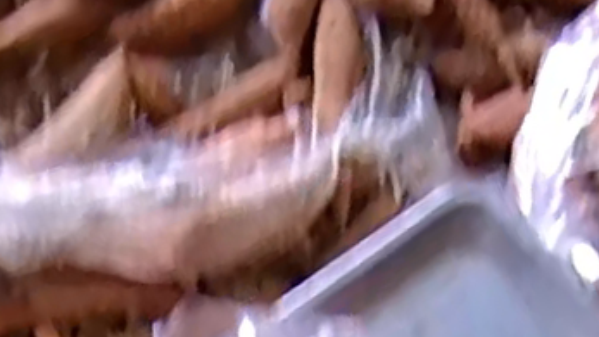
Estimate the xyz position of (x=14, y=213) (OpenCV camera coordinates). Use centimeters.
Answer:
(-15.2, 2.4, 61.0)

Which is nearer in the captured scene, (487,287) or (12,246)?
(487,287)

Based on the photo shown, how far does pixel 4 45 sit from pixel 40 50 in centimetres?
2.5

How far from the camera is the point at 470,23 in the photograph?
26.94 inches

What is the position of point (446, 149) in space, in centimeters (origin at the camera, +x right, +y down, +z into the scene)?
(8.8, -1.1, 67.8)

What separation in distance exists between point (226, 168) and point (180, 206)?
3.4 cm

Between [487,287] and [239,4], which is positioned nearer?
[487,287]

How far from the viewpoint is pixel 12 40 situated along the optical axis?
2.266ft

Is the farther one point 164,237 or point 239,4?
point 239,4

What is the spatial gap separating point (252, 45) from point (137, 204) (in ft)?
0.495

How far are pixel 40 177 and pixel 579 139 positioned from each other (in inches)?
11.35

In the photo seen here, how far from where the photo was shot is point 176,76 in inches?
27.55

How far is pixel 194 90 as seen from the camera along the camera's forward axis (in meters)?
0.711

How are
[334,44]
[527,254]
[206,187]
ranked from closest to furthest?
1. [527,254]
2. [206,187]
3. [334,44]

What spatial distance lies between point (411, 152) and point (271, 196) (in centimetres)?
9.6

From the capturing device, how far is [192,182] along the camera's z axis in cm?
60.7

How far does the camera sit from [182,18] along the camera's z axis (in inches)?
27.41

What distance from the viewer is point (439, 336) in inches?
21.28

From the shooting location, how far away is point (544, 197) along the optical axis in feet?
1.956

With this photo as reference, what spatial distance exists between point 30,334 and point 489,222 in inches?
10.86

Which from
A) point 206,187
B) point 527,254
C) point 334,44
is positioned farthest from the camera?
point 334,44

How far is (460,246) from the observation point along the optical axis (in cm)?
55.5

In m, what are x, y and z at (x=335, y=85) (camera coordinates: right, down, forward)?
(0.021, -0.049, 0.665)
